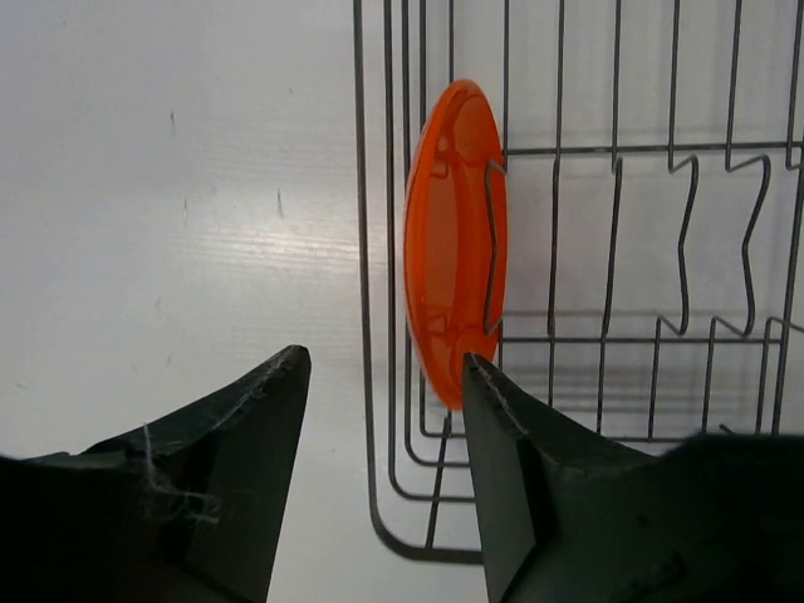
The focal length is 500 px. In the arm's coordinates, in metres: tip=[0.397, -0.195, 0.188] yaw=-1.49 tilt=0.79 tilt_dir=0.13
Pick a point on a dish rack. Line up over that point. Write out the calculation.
Dish rack: pixel (687, 352)
Going straight down, the gripper lands at: (408, 307)
Gap right in the image ≈ 0.174 m
Gap up in the image ≈ -0.026 m
Image right, in the arm's axes = (cos(yaw), sin(yaw)) = (cos(-1.49), sin(-1.49)) = (0.081, -0.997)
Image up, in the arm's axes = (-sin(yaw), cos(yaw)) = (0.997, 0.081)
Move = gap right × image right + gap up × image up = 0.174 × (0.081, -0.997) + (-0.026) × (0.997, 0.081) = (-0.012, -0.176) m
Goal = tip + move = (0.397, -0.195) + (-0.012, -0.176) = (0.385, -0.371) m
Length of the move = √((-0.012)² + (-0.176)²) = 0.176 m
Lined up before moving (within 0.02 m)? 0.176 ≥ 0.02, so no
